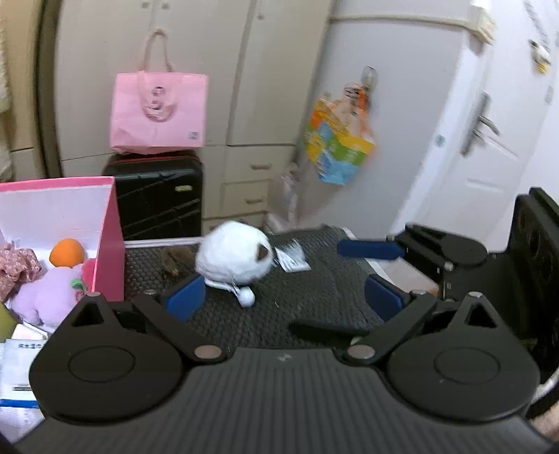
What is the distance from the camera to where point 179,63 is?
73.8 centimetres

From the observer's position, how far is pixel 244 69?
0.87 m

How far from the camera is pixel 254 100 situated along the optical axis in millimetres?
970

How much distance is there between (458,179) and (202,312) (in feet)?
2.82

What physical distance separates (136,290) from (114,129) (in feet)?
2.06

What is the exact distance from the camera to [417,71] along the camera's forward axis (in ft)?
1.96

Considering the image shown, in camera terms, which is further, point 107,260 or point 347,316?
point 347,316

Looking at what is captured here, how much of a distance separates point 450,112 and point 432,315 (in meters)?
0.70

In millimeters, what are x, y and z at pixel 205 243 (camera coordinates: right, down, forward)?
(-85, 31, 276)

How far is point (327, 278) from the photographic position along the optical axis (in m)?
0.35

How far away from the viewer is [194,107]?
0.76 metres

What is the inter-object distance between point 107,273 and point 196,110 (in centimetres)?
71.2

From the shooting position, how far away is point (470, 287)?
0.442ft

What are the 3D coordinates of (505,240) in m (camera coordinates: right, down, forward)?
(1.294, 0.146, 1.097)

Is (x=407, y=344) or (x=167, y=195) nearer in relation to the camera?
(x=407, y=344)

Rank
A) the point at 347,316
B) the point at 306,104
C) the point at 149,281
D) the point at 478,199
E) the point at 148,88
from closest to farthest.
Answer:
the point at 149,281, the point at 347,316, the point at 148,88, the point at 478,199, the point at 306,104

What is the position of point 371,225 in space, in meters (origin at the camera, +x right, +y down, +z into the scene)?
(0.300, 0.034, 0.845)

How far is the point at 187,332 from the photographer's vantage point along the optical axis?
0.07 metres

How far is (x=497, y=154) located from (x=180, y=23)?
1.26 metres

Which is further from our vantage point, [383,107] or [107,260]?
[383,107]

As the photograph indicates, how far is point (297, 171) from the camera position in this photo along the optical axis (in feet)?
4.00

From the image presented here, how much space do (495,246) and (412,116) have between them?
1126mm

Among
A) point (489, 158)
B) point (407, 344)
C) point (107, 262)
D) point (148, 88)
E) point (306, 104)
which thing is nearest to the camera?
point (407, 344)
